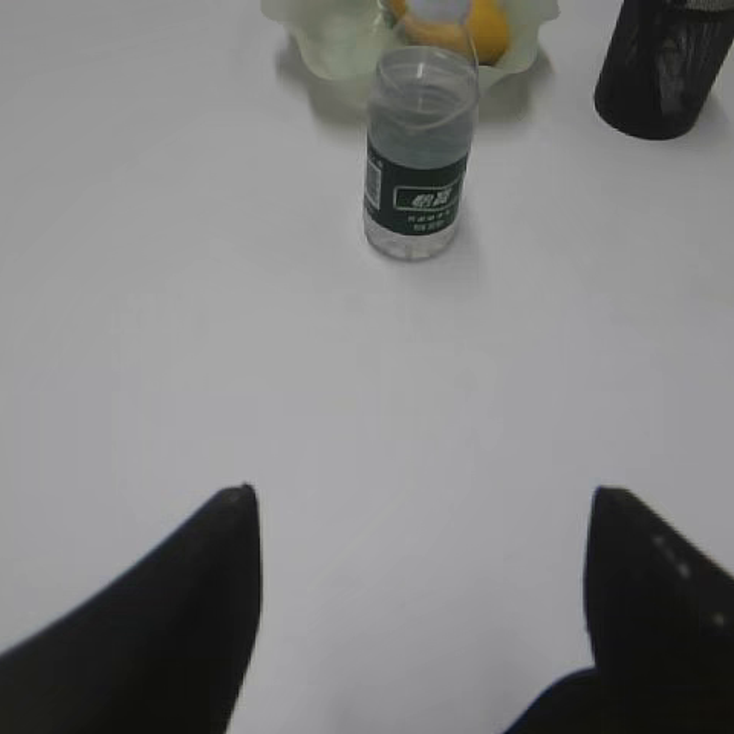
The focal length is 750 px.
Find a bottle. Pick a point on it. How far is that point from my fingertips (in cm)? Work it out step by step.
Where the fingertips would meet: pixel (422, 562), depth ~ 12.0 cm
Bottle: pixel (424, 98), depth ~ 37.5 cm
Forward = object depth - fingertip depth = 37.5 - 12.0 = 25.5 cm
Right of the fingertips ~ 0.7 cm
Down from the fingertips ~ -15.6 cm
Total distance = sqrt(forward**2 + right**2 + down**2) = sqrt(25.5**2 + 0.7**2 + (-15.6)**2) = 29.9 cm
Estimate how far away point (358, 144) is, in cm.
52.1
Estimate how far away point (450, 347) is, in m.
0.427
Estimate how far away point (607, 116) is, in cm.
55.4
